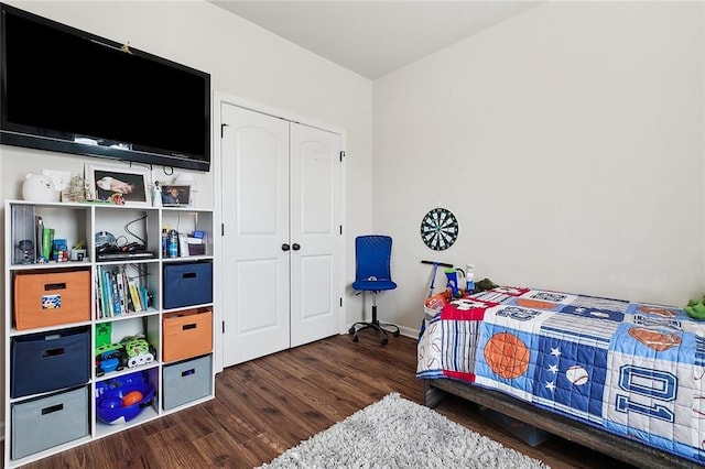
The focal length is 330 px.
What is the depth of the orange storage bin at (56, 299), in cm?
169.8
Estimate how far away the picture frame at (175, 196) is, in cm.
227.3
